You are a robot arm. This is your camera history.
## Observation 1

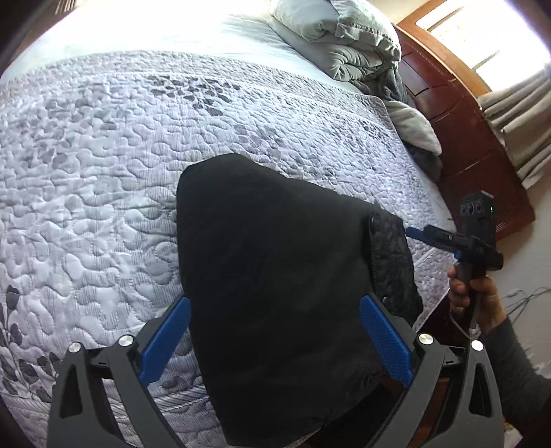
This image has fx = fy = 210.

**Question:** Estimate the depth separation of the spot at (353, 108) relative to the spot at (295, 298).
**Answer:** 442 millimeters.

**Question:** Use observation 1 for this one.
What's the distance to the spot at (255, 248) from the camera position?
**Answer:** 149 millimeters.

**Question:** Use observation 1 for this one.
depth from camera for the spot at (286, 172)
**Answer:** 297 millimeters.

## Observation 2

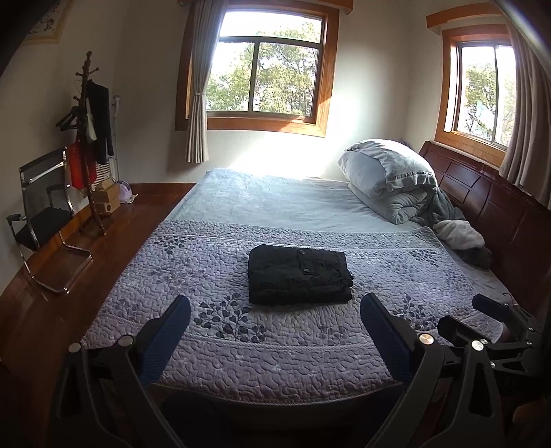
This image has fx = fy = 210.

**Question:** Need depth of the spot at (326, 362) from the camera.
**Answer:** 446 millimeters.

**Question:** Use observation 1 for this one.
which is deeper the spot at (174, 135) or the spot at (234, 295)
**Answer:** The spot at (174, 135).

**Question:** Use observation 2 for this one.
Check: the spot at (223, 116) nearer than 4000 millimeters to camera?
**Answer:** Yep.

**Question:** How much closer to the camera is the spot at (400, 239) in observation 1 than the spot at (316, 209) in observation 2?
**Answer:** 1037 millimeters.

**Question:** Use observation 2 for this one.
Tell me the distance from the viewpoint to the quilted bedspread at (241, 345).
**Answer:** 469 millimeters.

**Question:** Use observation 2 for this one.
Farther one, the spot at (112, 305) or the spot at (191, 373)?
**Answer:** The spot at (112, 305).

